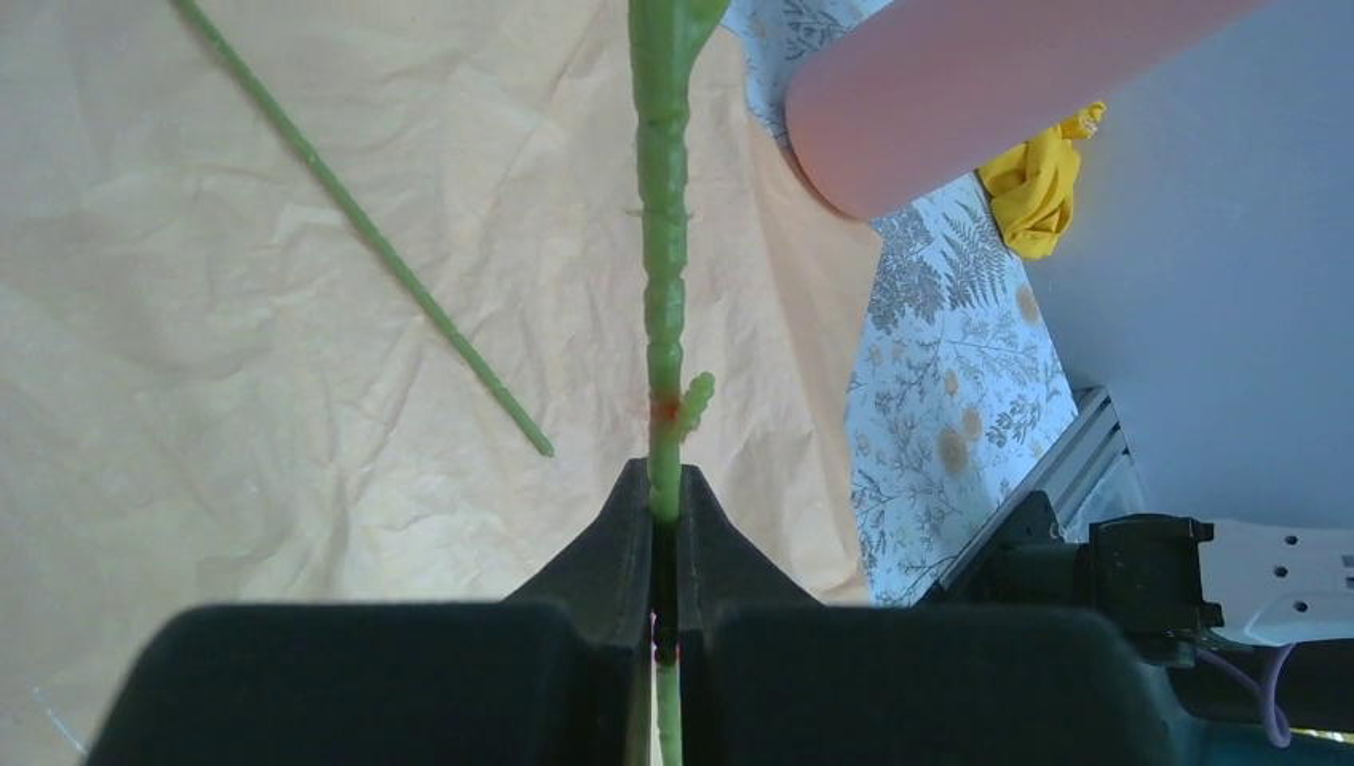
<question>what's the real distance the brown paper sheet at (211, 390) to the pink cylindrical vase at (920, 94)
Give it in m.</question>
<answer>Approximately 0.385 m.</answer>
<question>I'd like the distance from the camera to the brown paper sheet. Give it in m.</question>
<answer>Approximately 0.238 m.</answer>
